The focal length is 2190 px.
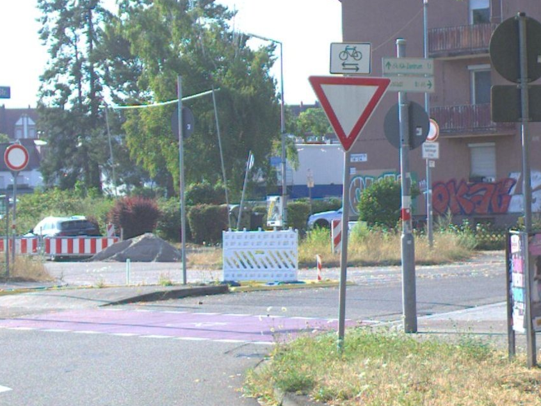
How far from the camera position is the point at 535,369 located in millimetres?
19207

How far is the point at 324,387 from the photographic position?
17.1 meters

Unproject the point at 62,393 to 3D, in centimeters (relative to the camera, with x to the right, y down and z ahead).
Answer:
(-177, 161, 1874)

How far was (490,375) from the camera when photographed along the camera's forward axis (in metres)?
18.5

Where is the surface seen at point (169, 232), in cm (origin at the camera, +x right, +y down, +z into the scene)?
(-341, 99, 7468)

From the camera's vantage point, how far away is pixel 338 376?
716 inches

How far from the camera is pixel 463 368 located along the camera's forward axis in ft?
63.8

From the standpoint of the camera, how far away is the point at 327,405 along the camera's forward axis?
1611 centimetres

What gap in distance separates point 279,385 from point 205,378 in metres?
1.56

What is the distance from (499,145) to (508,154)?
0.45m

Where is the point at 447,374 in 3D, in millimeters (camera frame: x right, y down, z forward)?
(1501, 1454, 18608)

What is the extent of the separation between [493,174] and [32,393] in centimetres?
6056

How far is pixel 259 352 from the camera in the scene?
938 inches

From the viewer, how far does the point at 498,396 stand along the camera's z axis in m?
16.3

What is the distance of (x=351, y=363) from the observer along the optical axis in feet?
66.0
